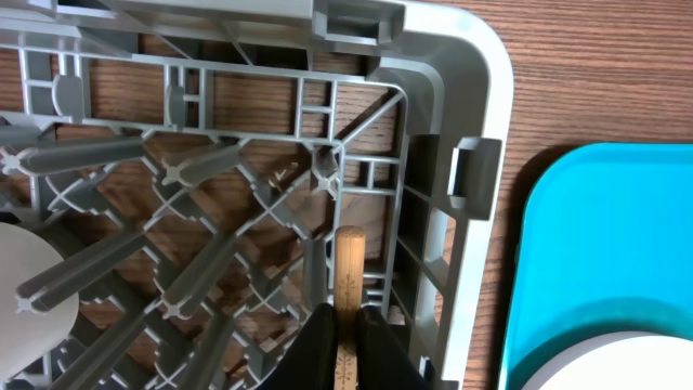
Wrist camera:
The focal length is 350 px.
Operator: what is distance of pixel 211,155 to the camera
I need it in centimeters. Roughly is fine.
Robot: 15
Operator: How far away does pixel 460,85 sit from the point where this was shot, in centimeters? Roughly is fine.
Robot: 14
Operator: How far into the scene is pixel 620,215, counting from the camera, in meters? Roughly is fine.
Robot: 0.24
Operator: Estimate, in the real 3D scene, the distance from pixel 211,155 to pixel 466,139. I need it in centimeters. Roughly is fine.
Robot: 11
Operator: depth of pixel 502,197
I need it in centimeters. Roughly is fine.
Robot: 23
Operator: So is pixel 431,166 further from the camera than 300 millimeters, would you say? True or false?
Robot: false
